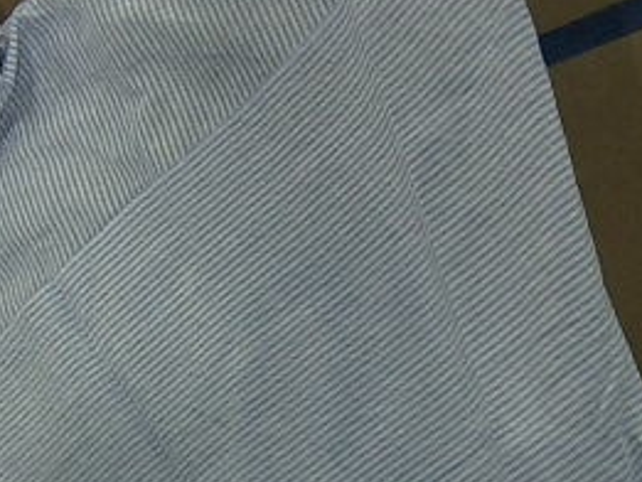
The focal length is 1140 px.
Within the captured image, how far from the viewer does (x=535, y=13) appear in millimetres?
346

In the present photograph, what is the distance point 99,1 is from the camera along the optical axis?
39.1cm

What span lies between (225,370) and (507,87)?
5.08 inches

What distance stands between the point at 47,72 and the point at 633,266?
0.694 feet

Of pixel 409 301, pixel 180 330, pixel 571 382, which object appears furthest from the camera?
pixel 180 330

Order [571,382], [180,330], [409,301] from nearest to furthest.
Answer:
1. [571,382]
2. [409,301]
3. [180,330]

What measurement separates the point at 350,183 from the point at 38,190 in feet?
0.379

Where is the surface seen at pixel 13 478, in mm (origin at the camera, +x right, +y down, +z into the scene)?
(-112, 86, 410)

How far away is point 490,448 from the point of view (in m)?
0.341

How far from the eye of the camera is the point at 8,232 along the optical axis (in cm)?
40.7

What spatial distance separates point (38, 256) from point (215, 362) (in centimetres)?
8.0

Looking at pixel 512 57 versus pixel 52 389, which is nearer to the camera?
pixel 512 57

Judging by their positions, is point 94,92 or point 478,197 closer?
point 478,197

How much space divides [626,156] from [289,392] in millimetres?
129

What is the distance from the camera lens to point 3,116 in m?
0.413

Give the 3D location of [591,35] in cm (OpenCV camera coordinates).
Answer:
(8.0, -6.0, 33.9)

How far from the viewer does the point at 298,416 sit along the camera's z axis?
0.366 metres

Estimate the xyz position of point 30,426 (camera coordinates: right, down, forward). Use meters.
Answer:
(-0.104, 0.067, 0.408)

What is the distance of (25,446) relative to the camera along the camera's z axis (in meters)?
0.409

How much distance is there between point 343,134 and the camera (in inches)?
14.35

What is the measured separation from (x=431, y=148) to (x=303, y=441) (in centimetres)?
10.2

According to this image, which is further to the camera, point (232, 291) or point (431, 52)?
point (232, 291)

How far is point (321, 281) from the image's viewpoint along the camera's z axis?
0.366 m
